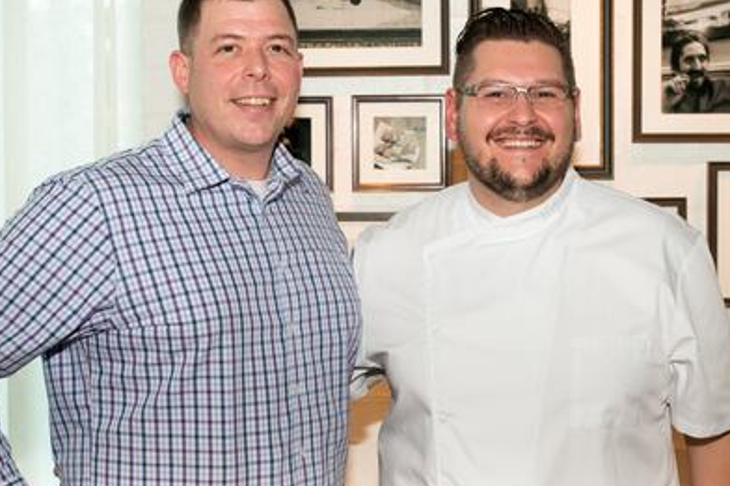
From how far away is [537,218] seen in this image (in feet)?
6.36

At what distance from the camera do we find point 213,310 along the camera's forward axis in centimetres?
176

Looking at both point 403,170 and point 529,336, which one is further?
point 403,170

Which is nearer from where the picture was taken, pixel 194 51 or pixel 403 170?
pixel 194 51

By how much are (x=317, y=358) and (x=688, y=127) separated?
1.33 metres

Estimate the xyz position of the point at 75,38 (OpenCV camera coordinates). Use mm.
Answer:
(-785, -555, 2802)

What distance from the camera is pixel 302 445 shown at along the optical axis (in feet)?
6.03

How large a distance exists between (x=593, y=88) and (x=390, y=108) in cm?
54

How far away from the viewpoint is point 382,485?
2.02 m

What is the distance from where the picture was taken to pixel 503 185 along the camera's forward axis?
6.15 feet

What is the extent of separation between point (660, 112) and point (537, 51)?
0.91 meters

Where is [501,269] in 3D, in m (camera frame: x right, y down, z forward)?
(0.26, 0.05, 1.92)

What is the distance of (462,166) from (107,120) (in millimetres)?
969

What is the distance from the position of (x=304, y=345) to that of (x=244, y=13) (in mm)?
617

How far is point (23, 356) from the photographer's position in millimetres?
1733

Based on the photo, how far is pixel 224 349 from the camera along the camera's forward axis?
176 cm

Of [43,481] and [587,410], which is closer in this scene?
[587,410]

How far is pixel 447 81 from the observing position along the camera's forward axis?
2.71m

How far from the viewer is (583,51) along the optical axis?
268 cm

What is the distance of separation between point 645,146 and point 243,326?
4.49 ft

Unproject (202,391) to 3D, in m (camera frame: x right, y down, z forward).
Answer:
(-0.28, 0.25, 1.74)
